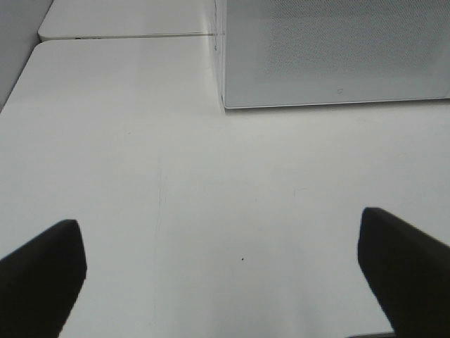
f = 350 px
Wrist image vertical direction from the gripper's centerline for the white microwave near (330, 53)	Up.
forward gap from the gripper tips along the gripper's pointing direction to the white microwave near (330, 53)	0.391 metres.
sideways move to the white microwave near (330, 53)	Right by 0.152 metres.
